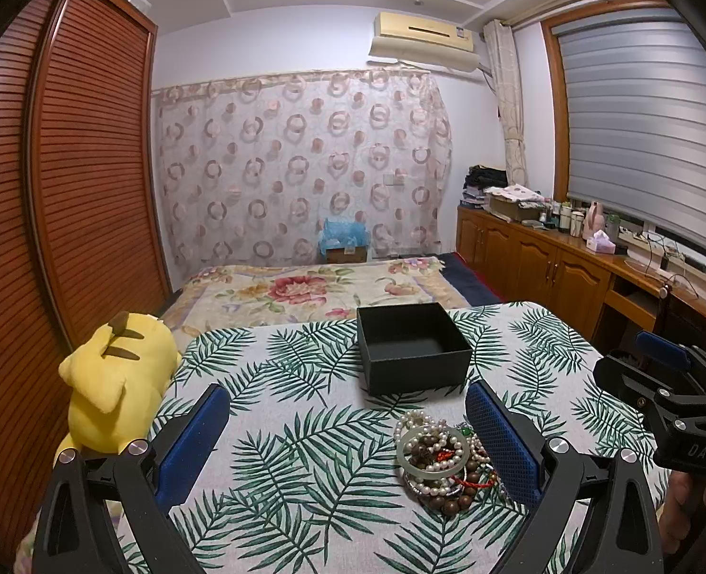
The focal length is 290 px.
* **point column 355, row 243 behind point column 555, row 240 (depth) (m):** 0.86
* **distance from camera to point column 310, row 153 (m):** 2.00
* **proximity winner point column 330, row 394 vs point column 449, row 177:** point column 330, row 394
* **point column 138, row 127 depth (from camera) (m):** 0.87
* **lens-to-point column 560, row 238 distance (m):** 1.36
